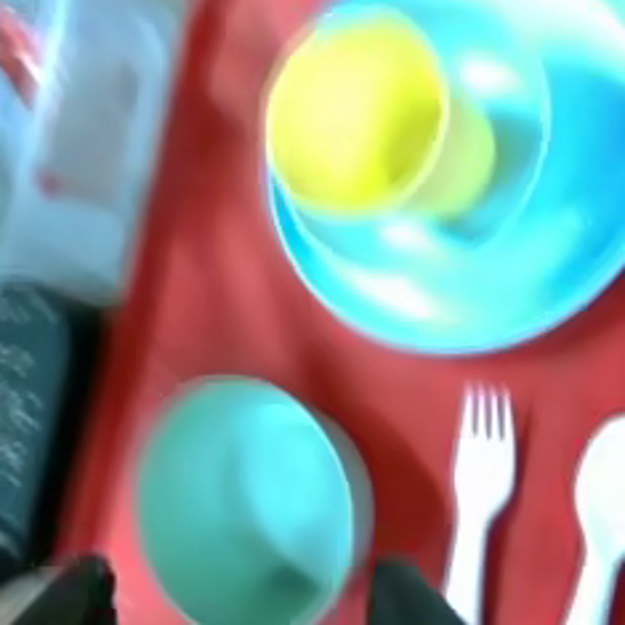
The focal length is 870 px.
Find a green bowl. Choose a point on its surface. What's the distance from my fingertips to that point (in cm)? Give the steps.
Where the fingertips would meet: pixel (236, 593), depth ≈ 9.5 cm
Green bowl: pixel (246, 506), depth ≈ 44.3 cm
Forward = object depth - fingertip depth = 44.3 - 9.5 = 34.8 cm
Right of the fingertips ≈ 0.4 cm
Down from the fingertips ≈ 8.3 cm
Total distance = √(forward² + right² + down²) = √(34.8² + 0.4² + 8.3²) = 35.8 cm
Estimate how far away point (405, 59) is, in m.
0.312
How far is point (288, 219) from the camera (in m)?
0.423
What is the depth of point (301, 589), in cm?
41.0
